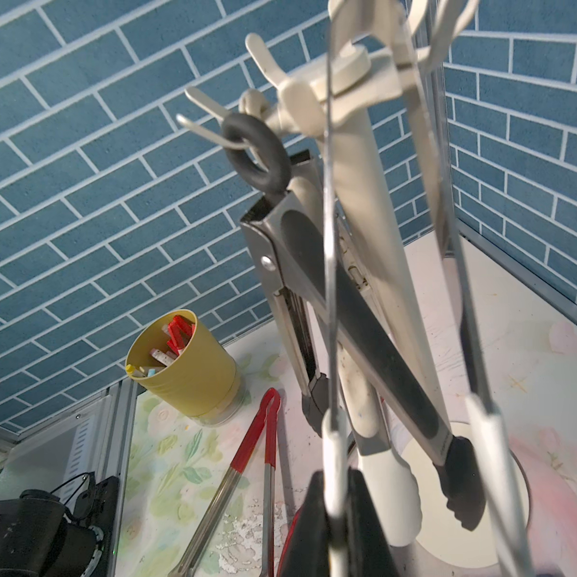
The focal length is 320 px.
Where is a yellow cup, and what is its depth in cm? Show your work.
Location: (197, 385)
Edge pixels: (145, 328), (231, 414)
Apparent size = √((231 − 145)² + (414 − 328)²) = 122 px
Physical size ≈ 18.7 cm
Distance = focal length × physical size ÷ apparent size = 320 × 18.7 ÷ 122 = 49.0 cm
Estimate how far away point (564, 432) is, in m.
0.376
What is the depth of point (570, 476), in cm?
34.9
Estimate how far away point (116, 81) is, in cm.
42.5
